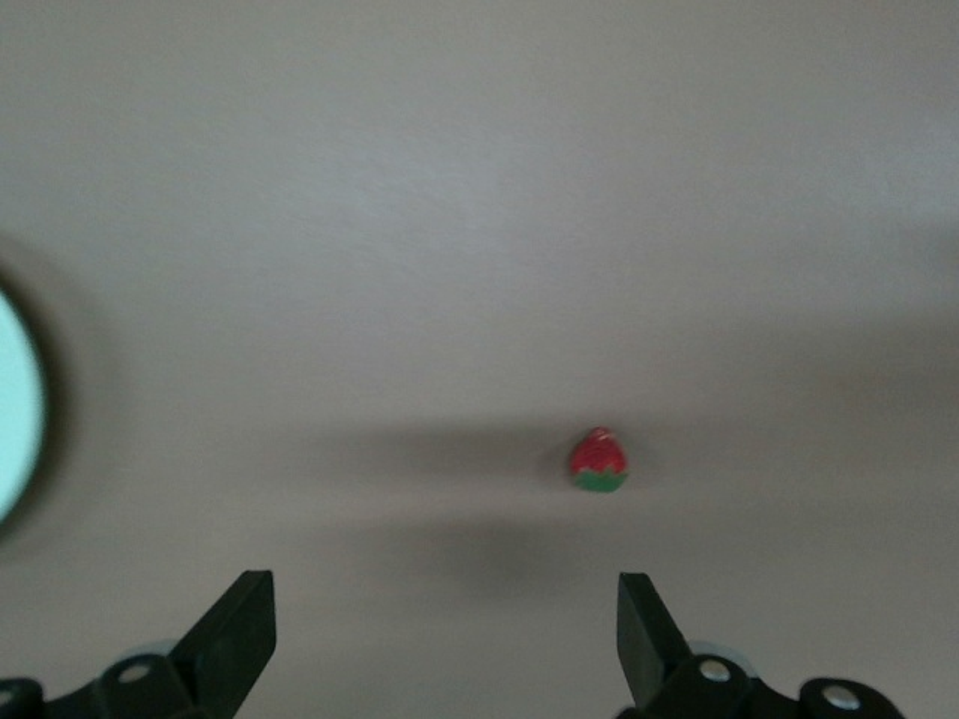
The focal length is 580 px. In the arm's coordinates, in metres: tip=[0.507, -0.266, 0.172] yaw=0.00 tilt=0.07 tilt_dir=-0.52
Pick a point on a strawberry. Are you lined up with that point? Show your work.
Strawberry: pixel (600, 459)
Spot straight below the gripper: (448, 435)
Offset right in the image ≈ 0.084 m
Offset up in the image ≈ -0.012 m
Image right, in the arm's axes = (cos(yaw), sin(yaw)) = (cos(0.00), sin(0.00)) = (1.000, 0.000)
Image up, in the arm's axes = (-sin(yaw), cos(yaw)) = (0.000, 1.000)
Move = offset right × image right + offset up × image up = 0.084 × (1.000, 0.000) + (-0.012) × (0.000, 1.000) = (0.084, -0.012) m
New position = tip + move = (0.507, -0.266) + (0.084, -0.012) = (0.591, -0.278) m
Length of the move = √(0.084² + (-0.012)²) = 0.085 m
Lined up (within 0.02 m)? 0.085 ≥ 0.02, so no
